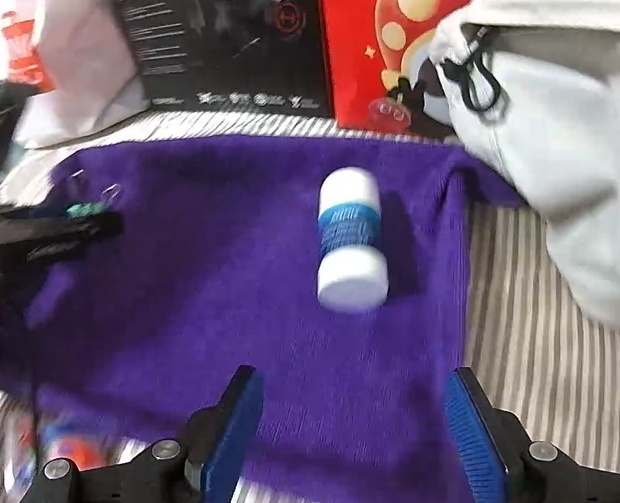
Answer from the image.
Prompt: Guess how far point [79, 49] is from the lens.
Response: 30 centimetres

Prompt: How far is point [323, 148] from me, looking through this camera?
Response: 25 centimetres

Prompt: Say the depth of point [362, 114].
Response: 29 centimetres

